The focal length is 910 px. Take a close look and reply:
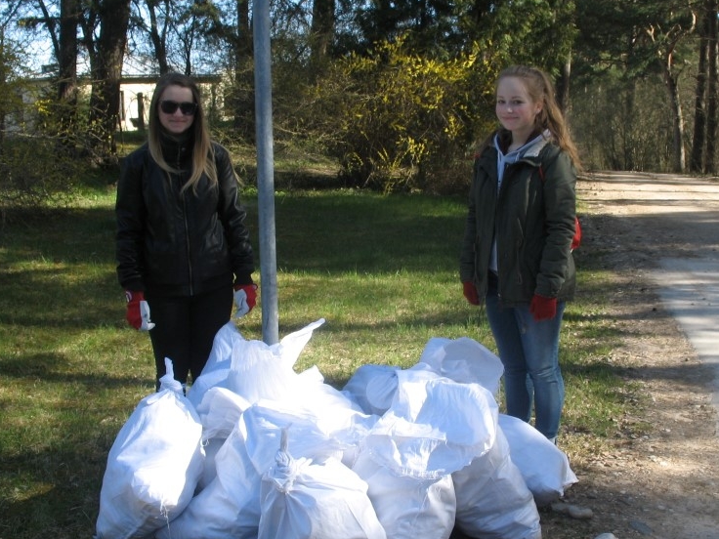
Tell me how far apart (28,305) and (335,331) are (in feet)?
9.87

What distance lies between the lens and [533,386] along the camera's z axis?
4.06 metres

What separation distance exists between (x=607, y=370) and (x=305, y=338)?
9.10 ft

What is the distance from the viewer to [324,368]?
6085 mm

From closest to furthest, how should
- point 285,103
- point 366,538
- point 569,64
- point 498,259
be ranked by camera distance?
point 366,538
point 498,259
point 285,103
point 569,64

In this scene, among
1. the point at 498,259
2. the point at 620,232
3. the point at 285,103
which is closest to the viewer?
the point at 498,259

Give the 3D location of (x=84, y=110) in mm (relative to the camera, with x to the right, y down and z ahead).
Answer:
(-4257, -2456, 14254)

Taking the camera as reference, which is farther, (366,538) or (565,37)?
(565,37)

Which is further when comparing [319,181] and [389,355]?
[319,181]

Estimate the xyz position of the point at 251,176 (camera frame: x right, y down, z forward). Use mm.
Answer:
(-2055, -1776, 17413)

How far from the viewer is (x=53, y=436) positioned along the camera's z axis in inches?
185

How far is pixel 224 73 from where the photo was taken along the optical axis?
18.1 meters

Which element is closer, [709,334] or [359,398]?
[359,398]

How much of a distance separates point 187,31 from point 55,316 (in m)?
14.0

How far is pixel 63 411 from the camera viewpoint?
17.0 ft

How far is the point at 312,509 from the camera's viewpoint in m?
2.98

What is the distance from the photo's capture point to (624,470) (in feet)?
13.7

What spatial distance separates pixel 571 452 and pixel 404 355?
6.80 feet

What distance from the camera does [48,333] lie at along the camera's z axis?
7238 millimetres

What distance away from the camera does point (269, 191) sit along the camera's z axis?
14.7ft

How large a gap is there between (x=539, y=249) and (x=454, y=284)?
518cm

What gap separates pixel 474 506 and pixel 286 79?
616 inches

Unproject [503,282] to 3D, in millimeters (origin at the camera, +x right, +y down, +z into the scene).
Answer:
(617, 57, 3861)
